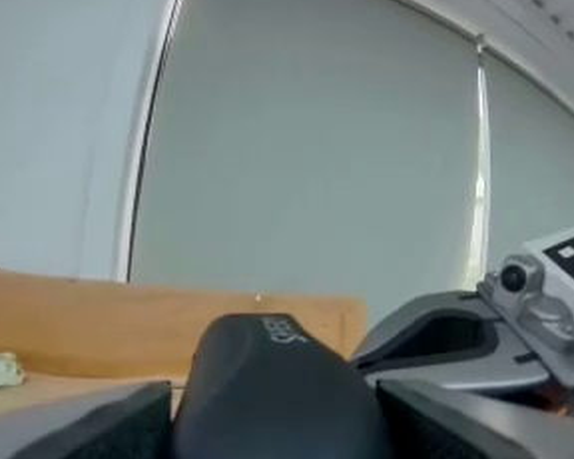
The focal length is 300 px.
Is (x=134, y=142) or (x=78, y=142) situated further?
(x=134, y=142)

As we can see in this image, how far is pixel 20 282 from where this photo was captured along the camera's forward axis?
2.074 feet

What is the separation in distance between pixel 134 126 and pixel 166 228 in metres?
0.365

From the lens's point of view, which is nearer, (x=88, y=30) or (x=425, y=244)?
(x=88, y=30)

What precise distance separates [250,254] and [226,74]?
2.340 ft

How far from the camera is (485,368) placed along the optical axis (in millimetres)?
126

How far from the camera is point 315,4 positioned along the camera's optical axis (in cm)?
123.3

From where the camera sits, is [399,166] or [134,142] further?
[399,166]

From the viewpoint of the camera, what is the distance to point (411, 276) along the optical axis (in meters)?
1.368

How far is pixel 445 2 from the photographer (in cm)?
139.0

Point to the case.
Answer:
(278, 418)

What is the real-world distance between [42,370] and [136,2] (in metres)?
1.160

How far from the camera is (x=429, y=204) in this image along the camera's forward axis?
141.0 centimetres

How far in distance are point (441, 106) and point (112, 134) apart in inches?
60.50

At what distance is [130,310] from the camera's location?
2.415ft

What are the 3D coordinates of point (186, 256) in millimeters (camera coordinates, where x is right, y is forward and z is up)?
(-360, 1037, -96)

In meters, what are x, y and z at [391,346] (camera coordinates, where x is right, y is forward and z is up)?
(0.059, 0.159, -0.065)

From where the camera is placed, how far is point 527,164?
1.701 meters
